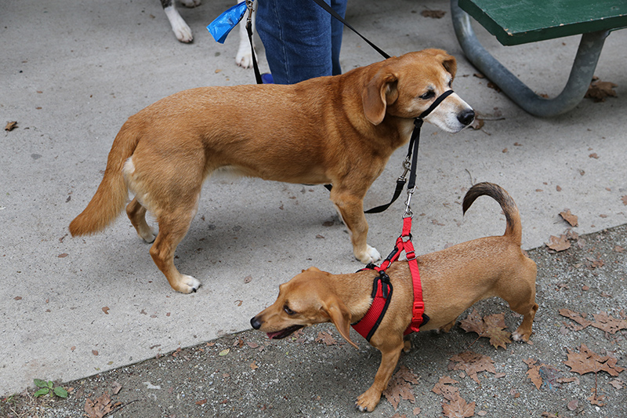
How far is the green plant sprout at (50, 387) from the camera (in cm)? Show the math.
Endpoints: (34, 393), (67, 394)
Physical size ≈ 19.1 cm
Size in the image = √((67 − 34)² + (394 − 393)²) = 33 px
Focal length ≈ 490 px
Distance from the camera = focal length × physical size ÷ size in the image = 490 × 19.1 ÷ 33 = 283.6 cm
